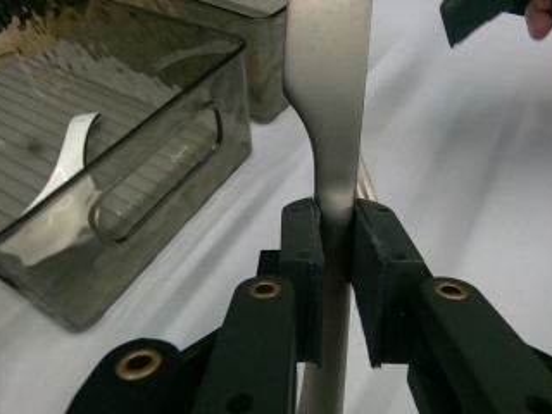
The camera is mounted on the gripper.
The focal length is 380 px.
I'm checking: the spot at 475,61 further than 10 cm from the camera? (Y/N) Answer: Y
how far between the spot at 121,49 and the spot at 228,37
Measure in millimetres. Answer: 108 mm
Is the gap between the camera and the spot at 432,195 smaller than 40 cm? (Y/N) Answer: Y
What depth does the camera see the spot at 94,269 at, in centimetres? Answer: 16.8 cm
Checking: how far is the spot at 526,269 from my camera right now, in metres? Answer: 0.196 m
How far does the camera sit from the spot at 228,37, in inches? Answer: 8.0 in
